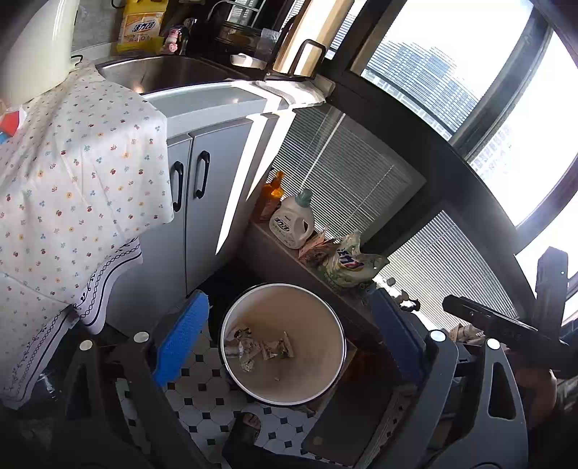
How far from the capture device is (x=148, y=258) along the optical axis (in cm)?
45.0

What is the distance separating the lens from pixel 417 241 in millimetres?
693

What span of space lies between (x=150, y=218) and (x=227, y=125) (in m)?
0.224

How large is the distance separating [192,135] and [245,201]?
16.18 inches

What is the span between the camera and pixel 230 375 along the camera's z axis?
0.292 m

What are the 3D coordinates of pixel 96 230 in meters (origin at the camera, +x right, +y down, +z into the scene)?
(-0.259, -0.001, 0.218)

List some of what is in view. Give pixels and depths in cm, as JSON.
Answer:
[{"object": "bin", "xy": [336, 327], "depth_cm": 41.3}]

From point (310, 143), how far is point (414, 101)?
389 mm

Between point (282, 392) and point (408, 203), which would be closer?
point (282, 392)

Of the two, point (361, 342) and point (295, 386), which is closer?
point (295, 386)

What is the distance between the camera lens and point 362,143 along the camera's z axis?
0.638 m

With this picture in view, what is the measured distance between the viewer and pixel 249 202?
0.764 metres

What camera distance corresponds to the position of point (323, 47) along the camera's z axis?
0.441m

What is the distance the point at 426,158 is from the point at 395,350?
63.5 centimetres

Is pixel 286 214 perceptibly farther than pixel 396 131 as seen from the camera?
Yes

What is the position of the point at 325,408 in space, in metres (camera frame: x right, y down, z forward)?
(0.183, 0.881, 0.831)

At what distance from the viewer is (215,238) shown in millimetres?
726

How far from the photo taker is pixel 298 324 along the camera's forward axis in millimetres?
501
